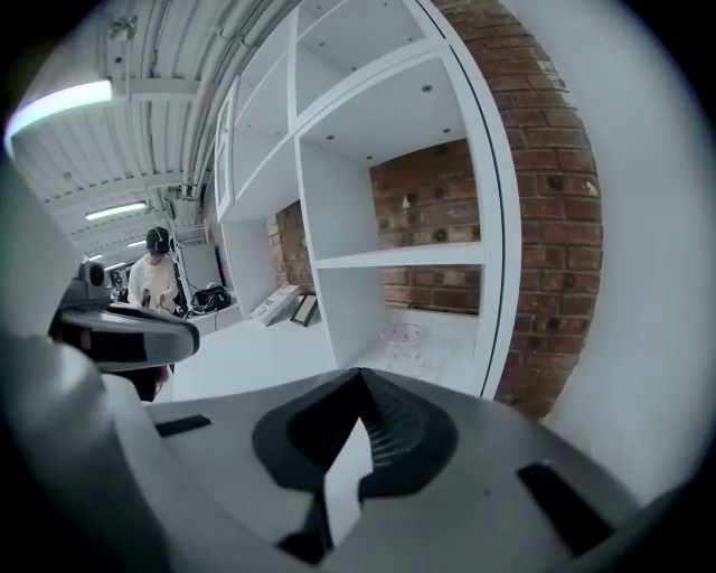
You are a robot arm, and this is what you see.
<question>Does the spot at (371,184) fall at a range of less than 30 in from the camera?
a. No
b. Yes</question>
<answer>b.</answer>
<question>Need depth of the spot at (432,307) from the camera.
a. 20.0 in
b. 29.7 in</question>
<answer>a.</answer>
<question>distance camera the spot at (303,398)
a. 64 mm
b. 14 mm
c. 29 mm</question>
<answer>a.</answer>
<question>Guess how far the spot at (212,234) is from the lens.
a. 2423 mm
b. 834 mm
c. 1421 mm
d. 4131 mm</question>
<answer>a.</answer>
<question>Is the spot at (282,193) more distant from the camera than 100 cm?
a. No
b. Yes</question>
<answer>a.</answer>
